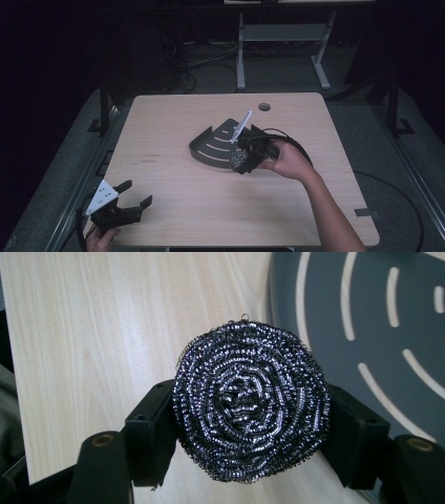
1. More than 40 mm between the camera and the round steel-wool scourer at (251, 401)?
yes
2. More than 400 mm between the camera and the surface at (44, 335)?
no
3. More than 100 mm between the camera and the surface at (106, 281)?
yes
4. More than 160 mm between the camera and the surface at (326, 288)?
yes
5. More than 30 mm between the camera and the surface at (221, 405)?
yes
